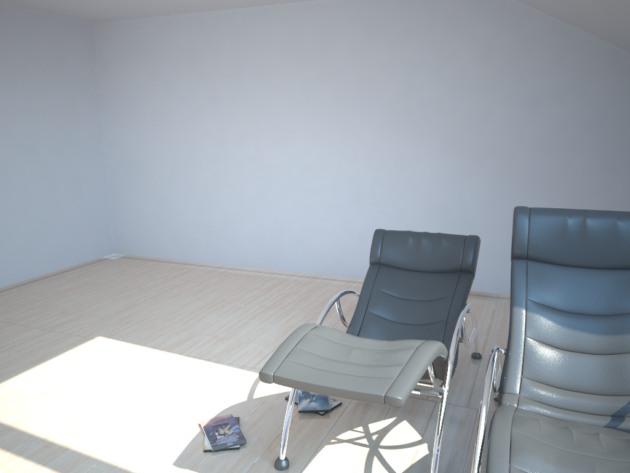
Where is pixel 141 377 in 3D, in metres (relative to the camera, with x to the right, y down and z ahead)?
(-1.20, 0.98, 3.77)

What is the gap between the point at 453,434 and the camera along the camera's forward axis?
10.0 ft

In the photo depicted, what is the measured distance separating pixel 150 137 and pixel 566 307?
17.5 ft

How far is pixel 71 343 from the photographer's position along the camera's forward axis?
4.38 meters

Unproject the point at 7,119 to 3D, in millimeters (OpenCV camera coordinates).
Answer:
(-3216, -1218, 5699)

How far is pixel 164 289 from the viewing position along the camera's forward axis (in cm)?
581

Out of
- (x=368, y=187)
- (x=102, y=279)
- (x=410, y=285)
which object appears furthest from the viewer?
(x=102, y=279)

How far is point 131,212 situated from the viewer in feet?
23.0

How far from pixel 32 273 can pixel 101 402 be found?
10.8 feet

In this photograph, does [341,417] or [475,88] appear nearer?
[341,417]

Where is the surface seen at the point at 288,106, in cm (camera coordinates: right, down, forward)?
(-28, -141, 590)

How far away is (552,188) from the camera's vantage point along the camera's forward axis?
5046 millimetres

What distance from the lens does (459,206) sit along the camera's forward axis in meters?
5.40

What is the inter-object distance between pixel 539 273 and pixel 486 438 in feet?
3.15

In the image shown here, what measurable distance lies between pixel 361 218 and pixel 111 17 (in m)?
3.74

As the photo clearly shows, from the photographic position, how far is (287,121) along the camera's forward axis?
19.5ft

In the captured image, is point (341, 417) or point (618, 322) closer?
point (618, 322)

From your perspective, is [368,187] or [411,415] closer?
[411,415]

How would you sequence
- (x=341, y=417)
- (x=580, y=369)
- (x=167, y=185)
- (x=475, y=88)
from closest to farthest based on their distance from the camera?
(x=580, y=369) < (x=341, y=417) < (x=475, y=88) < (x=167, y=185)

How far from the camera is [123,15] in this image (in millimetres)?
6240

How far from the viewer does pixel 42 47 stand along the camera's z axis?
6028mm

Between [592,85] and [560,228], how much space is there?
255cm

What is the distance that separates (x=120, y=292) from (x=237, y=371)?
7.89 feet
